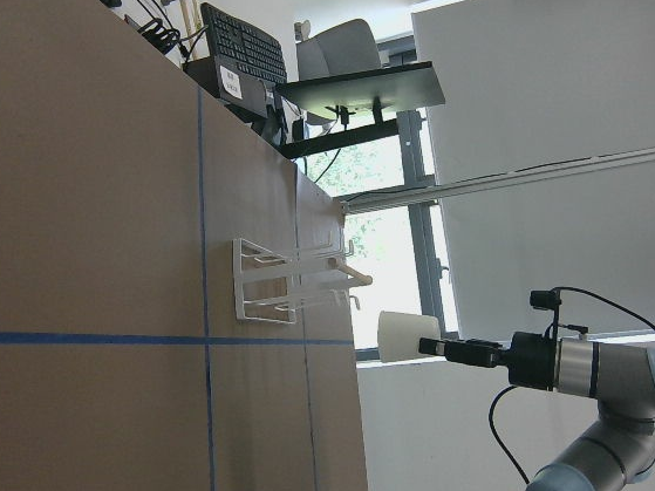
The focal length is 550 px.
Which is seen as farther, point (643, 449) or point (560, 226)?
point (560, 226)

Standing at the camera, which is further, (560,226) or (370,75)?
(560,226)

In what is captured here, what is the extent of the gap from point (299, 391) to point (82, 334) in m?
0.597

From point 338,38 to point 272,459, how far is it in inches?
80.85

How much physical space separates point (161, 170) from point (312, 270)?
0.876 feet

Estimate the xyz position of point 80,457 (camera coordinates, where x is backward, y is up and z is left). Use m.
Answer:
(-0.521, -0.201, 0.234)

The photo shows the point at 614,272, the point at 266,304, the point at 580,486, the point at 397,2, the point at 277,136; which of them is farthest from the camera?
the point at 397,2

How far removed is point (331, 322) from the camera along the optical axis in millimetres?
1336

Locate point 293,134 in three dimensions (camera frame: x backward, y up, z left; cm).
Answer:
(-157.8, 32.2, 9.8)

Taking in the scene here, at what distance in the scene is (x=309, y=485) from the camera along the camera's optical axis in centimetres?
105.9

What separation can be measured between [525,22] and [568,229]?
1085mm

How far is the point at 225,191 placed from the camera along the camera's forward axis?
896mm

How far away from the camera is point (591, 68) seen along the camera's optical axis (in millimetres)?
2617

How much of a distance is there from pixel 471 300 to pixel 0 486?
7.775 ft

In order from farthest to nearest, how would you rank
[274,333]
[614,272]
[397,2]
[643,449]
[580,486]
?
[397,2], [614,272], [274,333], [643,449], [580,486]

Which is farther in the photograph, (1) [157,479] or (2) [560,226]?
(2) [560,226]

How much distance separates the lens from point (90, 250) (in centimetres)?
57.7

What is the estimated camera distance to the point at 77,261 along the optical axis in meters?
0.557

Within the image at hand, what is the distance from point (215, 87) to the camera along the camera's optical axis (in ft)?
3.353

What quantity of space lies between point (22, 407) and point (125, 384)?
0.448ft

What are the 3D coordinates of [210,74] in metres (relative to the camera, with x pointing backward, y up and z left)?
(-1.021, 0.320, 0.218)

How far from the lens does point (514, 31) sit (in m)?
2.751

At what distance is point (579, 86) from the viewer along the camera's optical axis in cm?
262.4
